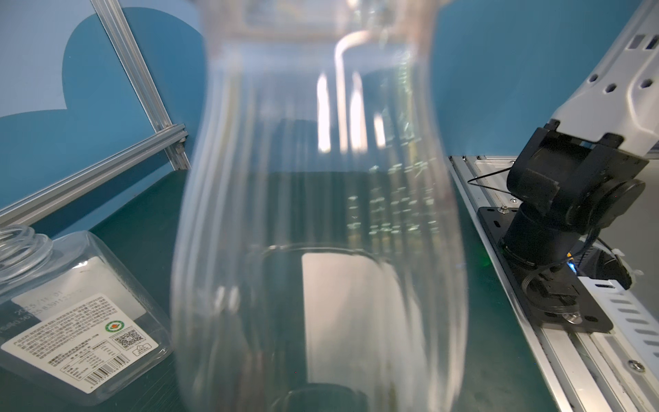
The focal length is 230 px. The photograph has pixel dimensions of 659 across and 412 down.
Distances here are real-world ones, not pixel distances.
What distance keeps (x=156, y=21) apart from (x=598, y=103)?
0.684 meters

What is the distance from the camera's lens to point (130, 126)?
0.517 m

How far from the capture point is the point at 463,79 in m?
0.442

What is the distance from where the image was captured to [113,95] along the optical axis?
0.479 meters

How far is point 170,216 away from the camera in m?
0.445

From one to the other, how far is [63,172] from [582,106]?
715mm

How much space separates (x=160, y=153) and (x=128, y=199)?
0.425 feet

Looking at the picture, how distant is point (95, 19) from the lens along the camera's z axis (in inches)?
17.26

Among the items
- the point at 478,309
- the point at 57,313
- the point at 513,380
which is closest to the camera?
the point at 57,313

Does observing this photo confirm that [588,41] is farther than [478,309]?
Yes

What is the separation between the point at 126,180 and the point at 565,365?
29.45 inches

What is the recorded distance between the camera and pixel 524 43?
0.394 meters

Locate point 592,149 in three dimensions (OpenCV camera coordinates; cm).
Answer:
(22.9, -6.0, 19.8)

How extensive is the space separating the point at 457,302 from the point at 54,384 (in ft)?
1.207

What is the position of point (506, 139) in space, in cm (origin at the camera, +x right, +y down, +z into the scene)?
(38.1, -16.6, 48.5)

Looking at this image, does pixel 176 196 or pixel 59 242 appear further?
pixel 176 196

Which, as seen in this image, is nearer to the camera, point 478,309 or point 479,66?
point 478,309

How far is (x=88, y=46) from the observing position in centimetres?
43.3

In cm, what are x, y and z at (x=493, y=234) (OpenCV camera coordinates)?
(23.9, 1.5, 32.7)

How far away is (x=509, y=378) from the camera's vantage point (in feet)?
0.683

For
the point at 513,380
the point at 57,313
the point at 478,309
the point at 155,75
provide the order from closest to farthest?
1. the point at 57,313
2. the point at 513,380
3. the point at 478,309
4. the point at 155,75

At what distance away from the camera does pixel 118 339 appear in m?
0.183

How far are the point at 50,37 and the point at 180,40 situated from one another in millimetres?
191
